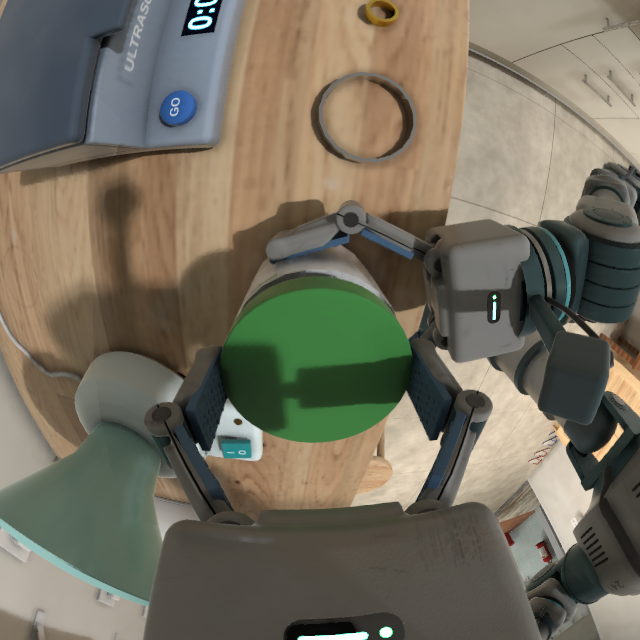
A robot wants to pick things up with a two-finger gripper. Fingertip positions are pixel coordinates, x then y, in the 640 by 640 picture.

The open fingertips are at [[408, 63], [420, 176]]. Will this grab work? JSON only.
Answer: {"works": false, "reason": "slips"}

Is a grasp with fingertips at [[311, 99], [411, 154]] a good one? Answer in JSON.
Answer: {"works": true}

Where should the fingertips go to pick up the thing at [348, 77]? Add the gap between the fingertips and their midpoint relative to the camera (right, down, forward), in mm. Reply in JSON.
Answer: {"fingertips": [[317, 78], [412, 162]], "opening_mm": 86, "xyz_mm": [31, -132, 156]}

